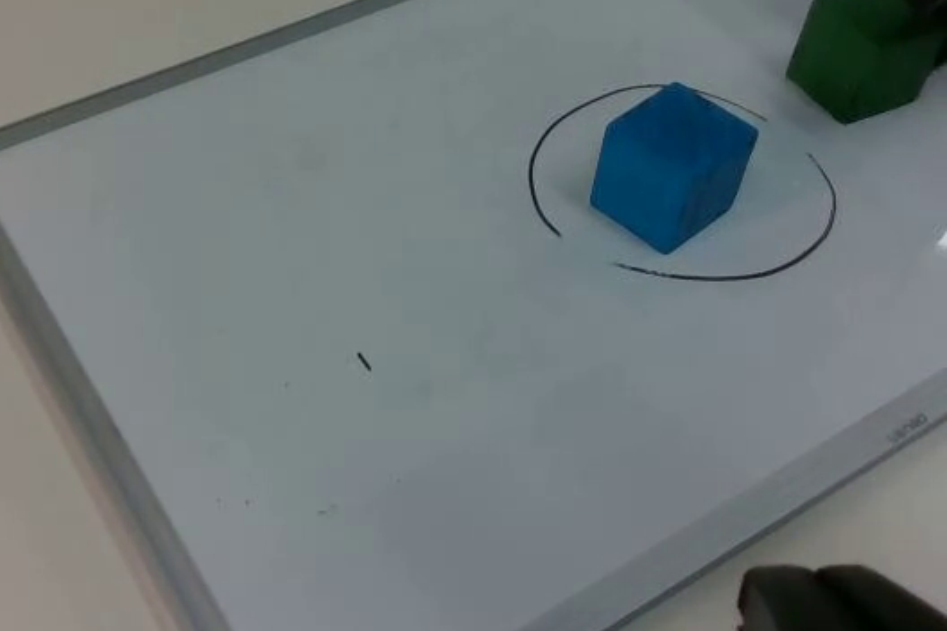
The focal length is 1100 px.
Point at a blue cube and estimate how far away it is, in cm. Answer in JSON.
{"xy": [673, 169], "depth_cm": 48.7}
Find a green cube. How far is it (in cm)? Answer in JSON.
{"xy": [861, 47], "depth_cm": 56.4}
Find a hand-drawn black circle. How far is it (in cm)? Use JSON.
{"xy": [696, 276], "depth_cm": 51.4}
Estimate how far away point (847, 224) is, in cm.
53.5
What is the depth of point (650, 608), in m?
0.409
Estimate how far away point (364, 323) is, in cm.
49.7
